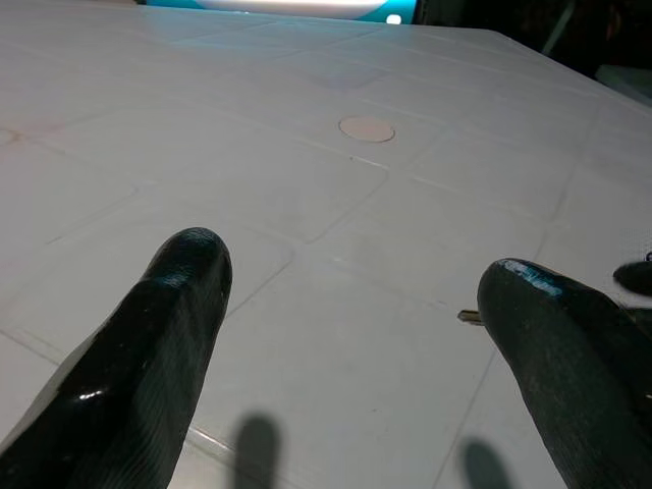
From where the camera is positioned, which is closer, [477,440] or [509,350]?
[509,350]

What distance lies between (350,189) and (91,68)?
0.905ft

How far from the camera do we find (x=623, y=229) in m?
0.267

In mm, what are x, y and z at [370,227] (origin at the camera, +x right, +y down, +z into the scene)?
(23, -9, 239)

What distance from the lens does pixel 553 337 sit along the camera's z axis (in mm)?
75

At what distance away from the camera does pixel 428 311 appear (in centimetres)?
19.7

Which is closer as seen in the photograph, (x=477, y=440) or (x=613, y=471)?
(x=613, y=471)

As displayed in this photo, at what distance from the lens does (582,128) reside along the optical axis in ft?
1.313

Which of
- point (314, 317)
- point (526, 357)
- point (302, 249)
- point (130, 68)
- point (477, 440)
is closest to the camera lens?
point (526, 357)

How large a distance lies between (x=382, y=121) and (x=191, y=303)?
31.0 cm

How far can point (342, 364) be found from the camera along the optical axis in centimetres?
16.8

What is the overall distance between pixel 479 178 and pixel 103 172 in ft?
0.816

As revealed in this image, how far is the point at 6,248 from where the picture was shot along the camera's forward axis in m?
0.192

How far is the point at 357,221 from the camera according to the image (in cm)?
24.3

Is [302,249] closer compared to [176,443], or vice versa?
[176,443]

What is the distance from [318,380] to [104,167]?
19.0cm

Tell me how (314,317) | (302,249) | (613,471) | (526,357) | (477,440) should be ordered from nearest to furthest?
(613,471) → (526,357) → (477,440) → (314,317) → (302,249)

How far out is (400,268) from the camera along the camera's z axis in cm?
21.7

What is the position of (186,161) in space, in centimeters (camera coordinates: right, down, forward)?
(-9.3, -5.4, 26.9)

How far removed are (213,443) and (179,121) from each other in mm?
245

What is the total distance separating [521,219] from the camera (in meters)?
0.263

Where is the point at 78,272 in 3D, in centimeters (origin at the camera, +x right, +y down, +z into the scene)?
(-11.4, 1.3, 18.7)

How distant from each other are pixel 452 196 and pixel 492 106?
199 mm
